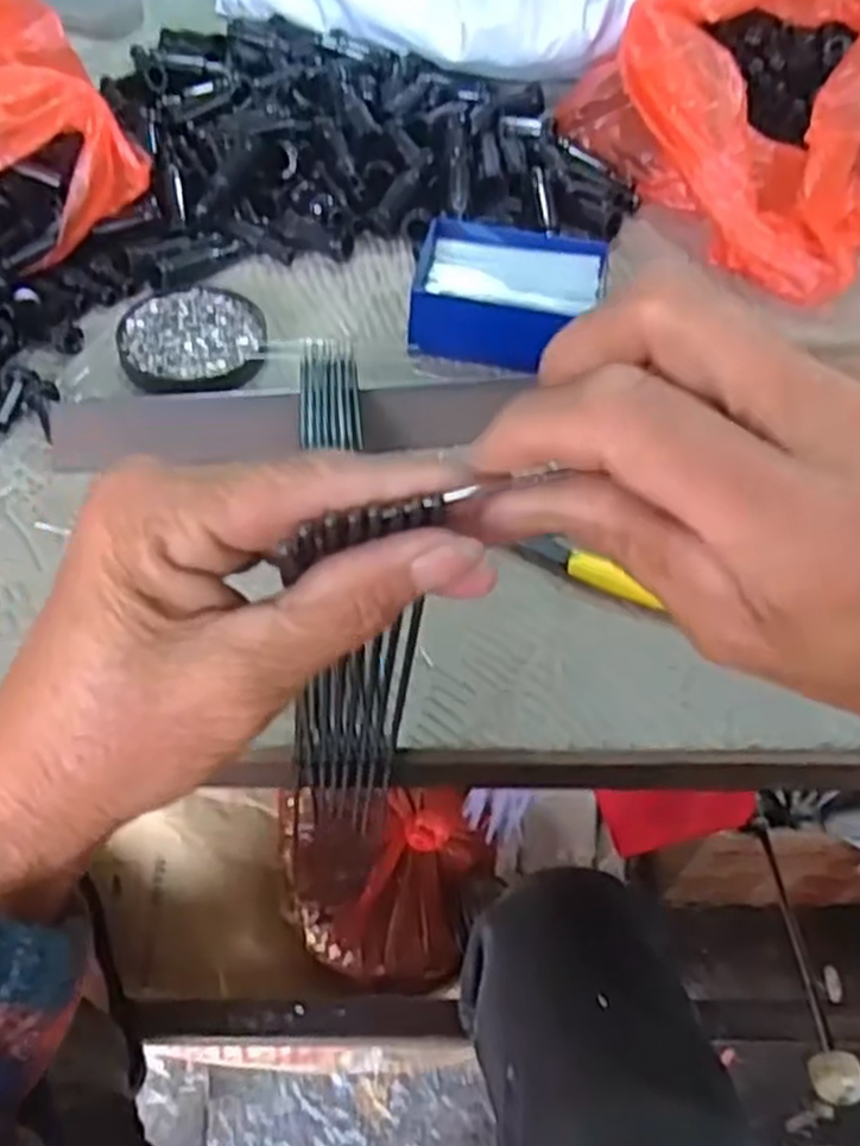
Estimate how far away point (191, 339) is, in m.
0.54
